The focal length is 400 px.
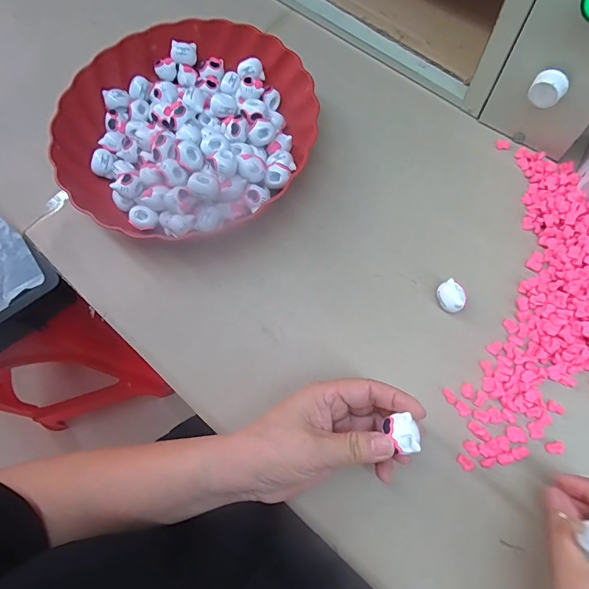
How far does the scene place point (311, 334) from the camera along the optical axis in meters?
0.347

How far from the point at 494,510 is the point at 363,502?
0.308 feet

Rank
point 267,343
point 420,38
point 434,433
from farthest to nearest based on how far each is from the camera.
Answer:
point 420,38 → point 267,343 → point 434,433

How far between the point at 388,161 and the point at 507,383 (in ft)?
0.756

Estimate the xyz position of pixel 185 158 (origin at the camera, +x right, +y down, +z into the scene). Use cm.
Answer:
(-9.4, -11.8, 34.7)

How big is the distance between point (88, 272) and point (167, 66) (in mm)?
230

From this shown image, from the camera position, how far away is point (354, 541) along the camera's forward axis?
11.50 inches

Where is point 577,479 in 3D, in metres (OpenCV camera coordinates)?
(0.179, 0.117, 0.252)

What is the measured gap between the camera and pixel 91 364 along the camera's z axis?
85.9cm

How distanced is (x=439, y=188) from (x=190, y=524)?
0.360 meters

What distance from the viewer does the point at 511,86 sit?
0.361m

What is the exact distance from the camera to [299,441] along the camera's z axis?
257mm

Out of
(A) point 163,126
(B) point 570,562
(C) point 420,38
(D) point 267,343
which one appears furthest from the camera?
(C) point 420,38

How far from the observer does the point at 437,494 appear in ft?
0.972

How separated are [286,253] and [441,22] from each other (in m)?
0.315

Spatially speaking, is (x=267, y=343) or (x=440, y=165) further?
(x=440, y=165)

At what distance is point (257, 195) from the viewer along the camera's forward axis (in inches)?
13.57

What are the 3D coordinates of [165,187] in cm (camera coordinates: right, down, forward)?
(-11.4, -9.4, 35.4)

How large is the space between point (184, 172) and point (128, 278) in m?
0.111

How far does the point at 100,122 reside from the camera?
0.417m

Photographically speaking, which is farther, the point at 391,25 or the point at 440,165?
the point at 391,25

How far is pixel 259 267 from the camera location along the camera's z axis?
362 millimetres
